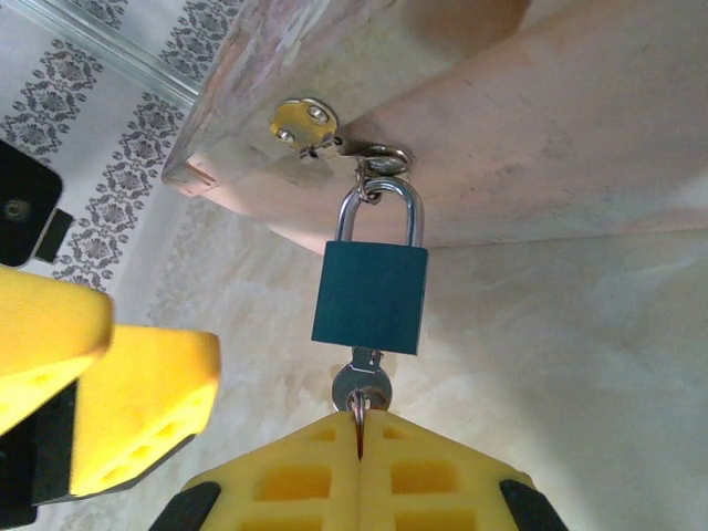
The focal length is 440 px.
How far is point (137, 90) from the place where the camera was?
0.709 metres

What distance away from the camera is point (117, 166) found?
67.4 centimetres

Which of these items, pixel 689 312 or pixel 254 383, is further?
pixel 254 383

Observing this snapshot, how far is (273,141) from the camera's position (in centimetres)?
10.9

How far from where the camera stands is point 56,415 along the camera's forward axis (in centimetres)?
14.2

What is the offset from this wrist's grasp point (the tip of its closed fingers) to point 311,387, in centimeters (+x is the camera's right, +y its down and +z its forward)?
(-1.9, 1.6, 9.7)

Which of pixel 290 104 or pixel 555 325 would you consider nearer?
pixel 290 104

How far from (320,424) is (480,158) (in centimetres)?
6.5

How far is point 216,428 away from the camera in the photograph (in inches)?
9.80

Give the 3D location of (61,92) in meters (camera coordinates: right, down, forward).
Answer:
(-0.436, -0.265, 0.641)

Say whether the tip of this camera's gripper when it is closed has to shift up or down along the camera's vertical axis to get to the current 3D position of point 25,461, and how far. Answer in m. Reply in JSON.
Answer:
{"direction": "down", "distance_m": 0.027}

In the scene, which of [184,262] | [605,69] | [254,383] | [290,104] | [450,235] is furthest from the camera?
[184,262]

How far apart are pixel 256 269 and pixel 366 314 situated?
0.211 m

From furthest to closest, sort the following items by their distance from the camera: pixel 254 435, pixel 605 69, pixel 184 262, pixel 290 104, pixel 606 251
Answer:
1. pixel 184 262
2. pixel 254 435
3. pixel 606 251
4. pixel 290 104
5. pixel 605 69

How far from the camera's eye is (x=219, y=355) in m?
0.137

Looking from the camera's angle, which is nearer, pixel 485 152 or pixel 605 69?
pixel 605 69

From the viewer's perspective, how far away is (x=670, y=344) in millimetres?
93

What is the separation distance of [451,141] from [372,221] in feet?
0.214

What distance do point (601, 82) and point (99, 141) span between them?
0.755m

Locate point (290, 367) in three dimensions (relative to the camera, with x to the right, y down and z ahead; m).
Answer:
(-0.031, 0.047, 0.211)

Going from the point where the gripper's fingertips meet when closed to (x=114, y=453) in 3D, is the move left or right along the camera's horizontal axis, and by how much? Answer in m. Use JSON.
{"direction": "left", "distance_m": 0.074}

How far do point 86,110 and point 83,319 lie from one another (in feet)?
2.338

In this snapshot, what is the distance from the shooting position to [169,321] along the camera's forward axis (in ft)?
1.371

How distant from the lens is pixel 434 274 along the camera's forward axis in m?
0.158

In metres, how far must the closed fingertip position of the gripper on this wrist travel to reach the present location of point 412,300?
0.031

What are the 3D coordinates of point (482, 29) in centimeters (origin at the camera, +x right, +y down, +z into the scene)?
(1.8, -3.4, 6.1)

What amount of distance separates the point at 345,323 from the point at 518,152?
5.2 cm
